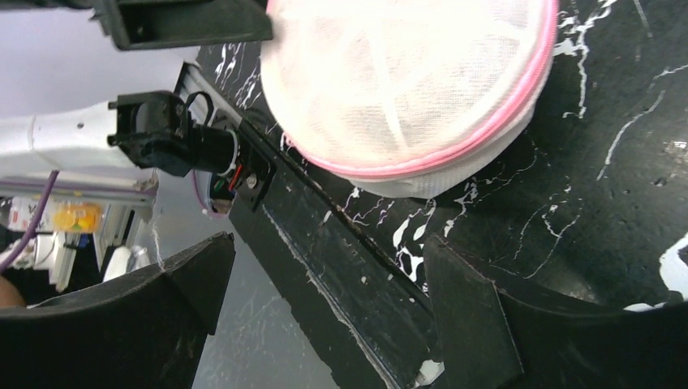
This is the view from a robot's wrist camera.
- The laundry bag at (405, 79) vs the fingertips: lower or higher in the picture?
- higher
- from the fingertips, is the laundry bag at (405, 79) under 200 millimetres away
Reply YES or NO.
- YES
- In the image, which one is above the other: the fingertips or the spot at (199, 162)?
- the spot at (199, 162)
